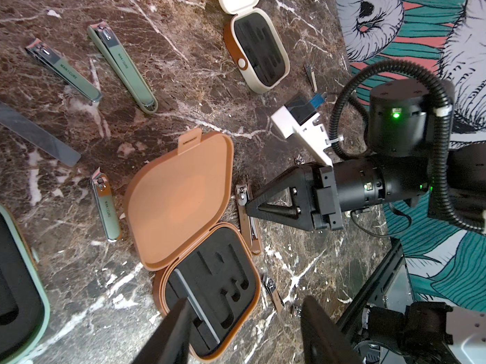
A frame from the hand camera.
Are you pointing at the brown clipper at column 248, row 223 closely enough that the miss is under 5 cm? no
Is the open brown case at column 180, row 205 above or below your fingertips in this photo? above
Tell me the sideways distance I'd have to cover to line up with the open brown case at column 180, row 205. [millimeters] 55 to the left
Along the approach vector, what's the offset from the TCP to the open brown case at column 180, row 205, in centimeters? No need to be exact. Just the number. 11
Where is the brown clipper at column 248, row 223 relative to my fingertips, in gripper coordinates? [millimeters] 6 to the right, 101 down, 184 forward
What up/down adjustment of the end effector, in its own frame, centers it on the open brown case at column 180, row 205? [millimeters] 24 down
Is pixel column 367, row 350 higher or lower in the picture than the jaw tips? lower
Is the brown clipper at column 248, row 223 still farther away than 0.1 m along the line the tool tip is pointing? yes
